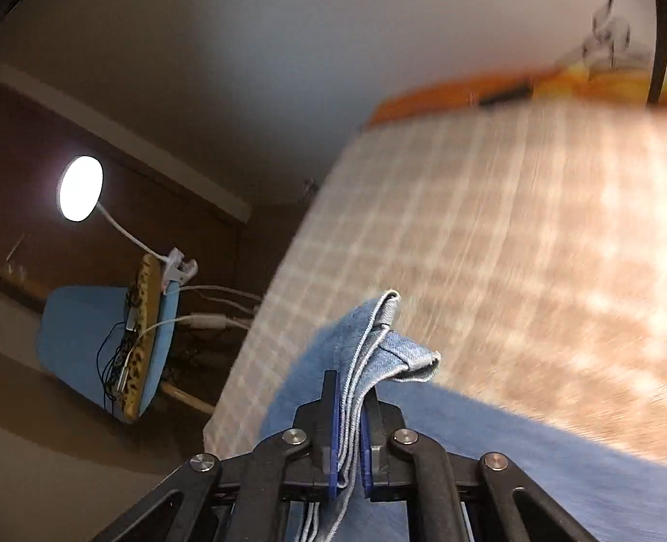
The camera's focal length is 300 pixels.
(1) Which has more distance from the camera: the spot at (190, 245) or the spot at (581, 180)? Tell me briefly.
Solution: Farther: the spot at (190, 245)
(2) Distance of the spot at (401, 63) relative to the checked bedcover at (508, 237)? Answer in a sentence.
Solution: That's roughly 35.7 centimeters.
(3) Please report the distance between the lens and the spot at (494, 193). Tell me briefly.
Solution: 21.2 centimeters, roughly.
